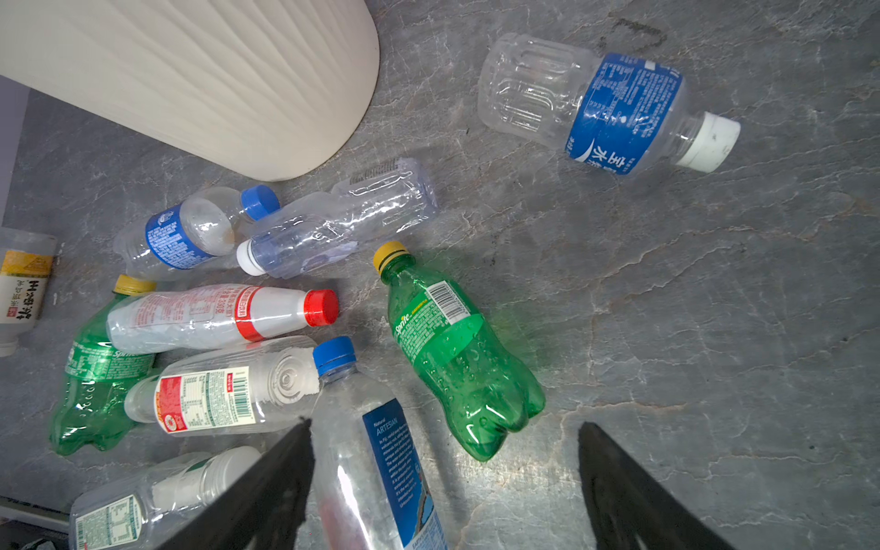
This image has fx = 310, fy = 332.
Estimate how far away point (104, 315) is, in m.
0.301
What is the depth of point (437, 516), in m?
0.219
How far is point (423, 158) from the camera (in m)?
0.289
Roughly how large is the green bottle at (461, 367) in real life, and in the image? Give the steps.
Physical span ≈ 16.0 cm
Opposite edges: (372, 260), (515, 432)
Span in pixels = √((515 - 372)² + (432 - 260)²) = 224 px
